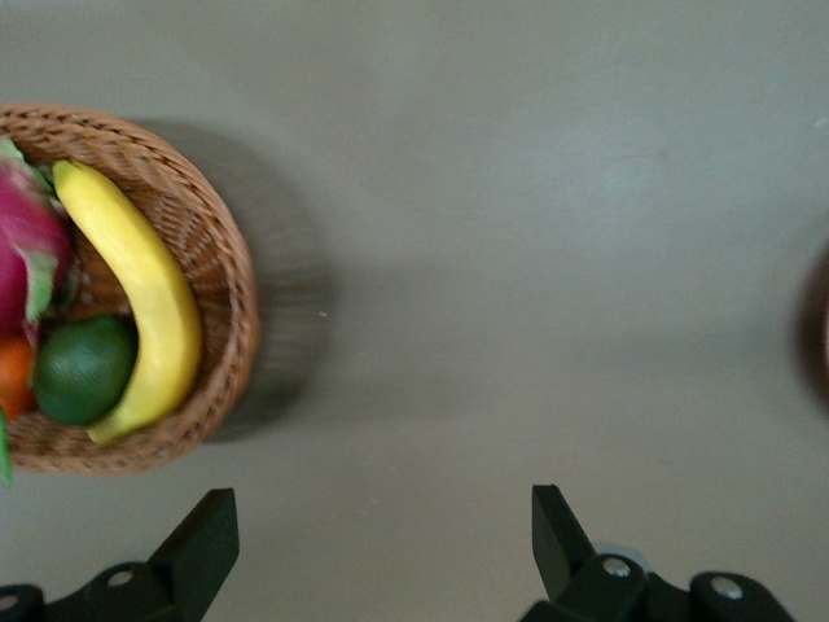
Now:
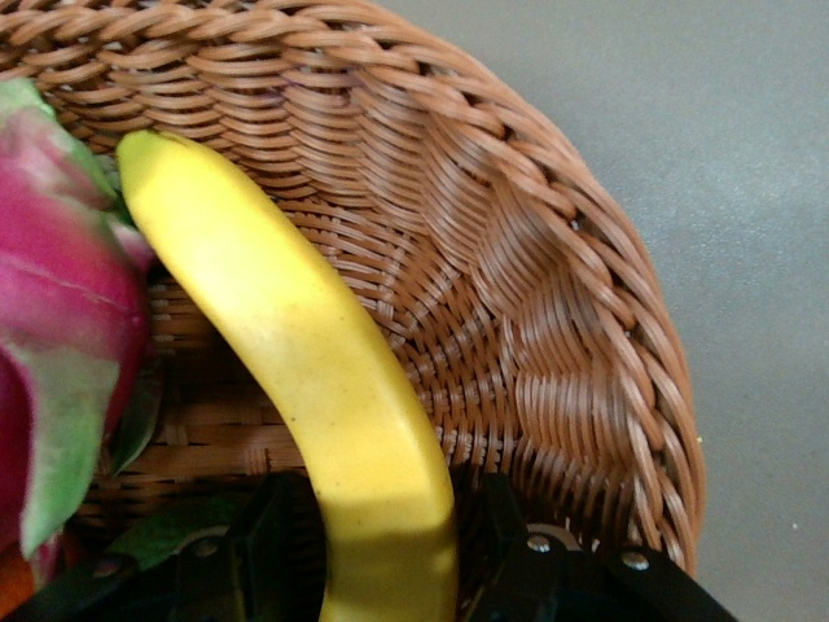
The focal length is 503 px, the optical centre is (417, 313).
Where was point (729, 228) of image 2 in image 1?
[342, 219]
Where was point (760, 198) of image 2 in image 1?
[356, 207]
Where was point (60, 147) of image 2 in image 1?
[27, 173]
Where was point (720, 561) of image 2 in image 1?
[332, 368]
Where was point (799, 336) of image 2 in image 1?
[369, 270]
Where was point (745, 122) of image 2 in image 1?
[351, 171]
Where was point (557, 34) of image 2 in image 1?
[270, 119]
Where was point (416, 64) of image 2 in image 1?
[164, 157]
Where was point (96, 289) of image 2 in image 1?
[45, 229]
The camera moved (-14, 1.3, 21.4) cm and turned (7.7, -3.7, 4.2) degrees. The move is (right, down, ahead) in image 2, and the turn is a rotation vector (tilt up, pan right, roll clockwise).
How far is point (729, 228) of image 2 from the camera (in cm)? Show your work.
In image 1: (342, 219)
Lens distortion: small
With the camera's turn undone = (342, 219) rotated by (-7.7, 3.7, -4.2) degrees = (372, 292)
Shift in x = 372 - 729 = -357 px
Pixels from centre = 372 - 417 = -45 px
Depth = (focal length × move right - pixels from centre × move ahead) / shift = (503 × (-14) - (-45) × 21.4) / (-357) = (-7042 - (-963)) / (-357) = -6079 / (-357) = 17.0 cm
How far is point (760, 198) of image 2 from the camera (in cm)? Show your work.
In image 1: (356, 207)
Lens distortion: small
With the camera's turn undone = (356, 207) rotated by (-7.7, 3.7, -4.2) degrees = (385, 280)
Shift in x = 385 - 760 = -375 px
Pixels from centre = 385 - 417 = -32 px
Depth = (focal length × move right - pixels from centre × move ahead) / shift = (503 × (-14) - (-32) × 21.4) / (-375) = (-7042 - (-684.8)) / (-375) = -6357.2 / (-375) = 17.0 cm
